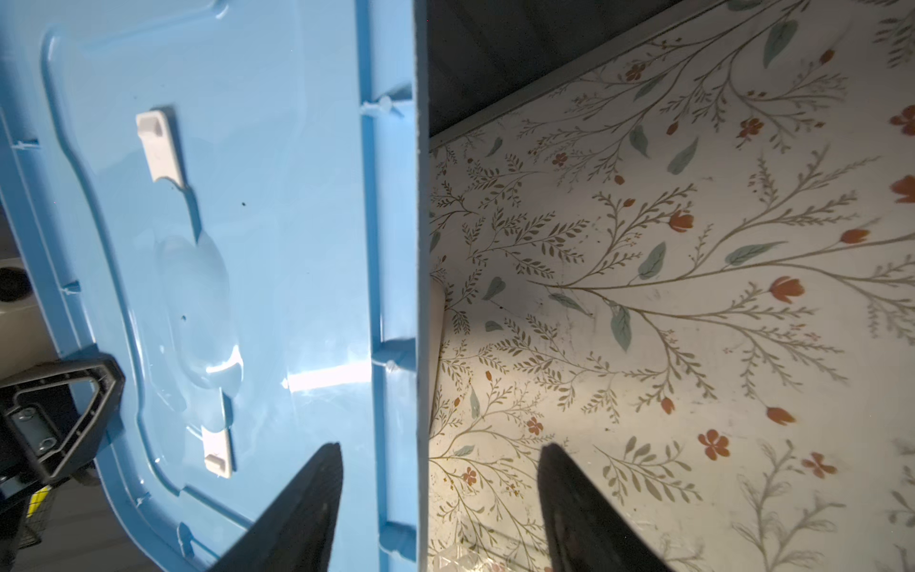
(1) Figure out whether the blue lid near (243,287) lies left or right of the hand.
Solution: left
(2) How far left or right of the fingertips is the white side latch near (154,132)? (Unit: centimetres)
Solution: left by 12 cm
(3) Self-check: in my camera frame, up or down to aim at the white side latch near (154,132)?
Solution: up
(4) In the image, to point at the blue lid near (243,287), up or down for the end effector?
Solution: up
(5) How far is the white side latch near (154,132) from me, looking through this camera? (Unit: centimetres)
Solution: approx. 13 cm
